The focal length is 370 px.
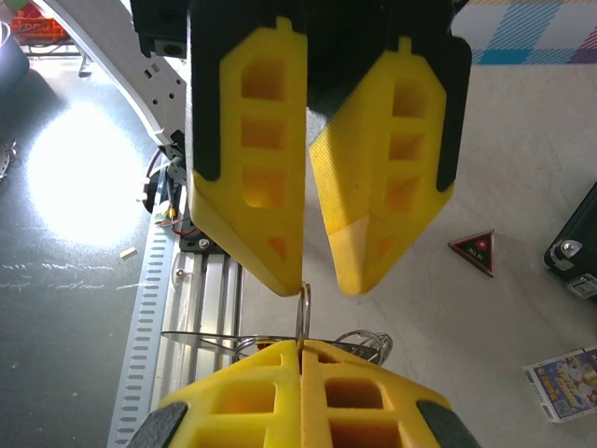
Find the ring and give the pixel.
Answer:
[303,313]

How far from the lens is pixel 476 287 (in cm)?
47.4

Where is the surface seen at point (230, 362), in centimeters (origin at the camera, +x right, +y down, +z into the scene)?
(-7.6, 16.4, 43.6)

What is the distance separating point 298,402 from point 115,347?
45.9 cm

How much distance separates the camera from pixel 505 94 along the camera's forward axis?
2.041ft

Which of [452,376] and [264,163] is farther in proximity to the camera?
[452,376]

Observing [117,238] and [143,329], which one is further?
[117,238]

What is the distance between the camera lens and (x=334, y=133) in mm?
121

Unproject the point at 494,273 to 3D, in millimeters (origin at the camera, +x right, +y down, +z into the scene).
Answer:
(266, 63, 482)

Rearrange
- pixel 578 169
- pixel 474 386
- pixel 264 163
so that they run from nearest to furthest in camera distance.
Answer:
pixel 264 163, pixel 474 386, pixel 578 169

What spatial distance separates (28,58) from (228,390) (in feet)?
2.769

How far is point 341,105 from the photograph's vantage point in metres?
0.115

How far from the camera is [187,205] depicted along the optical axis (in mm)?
530

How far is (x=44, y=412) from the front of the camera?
16.36 inches

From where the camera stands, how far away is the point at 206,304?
469 mm

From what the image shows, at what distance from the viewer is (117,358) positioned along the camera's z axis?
1.447 feet

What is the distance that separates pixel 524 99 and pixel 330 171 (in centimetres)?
65.3

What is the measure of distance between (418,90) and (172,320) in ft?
1.435
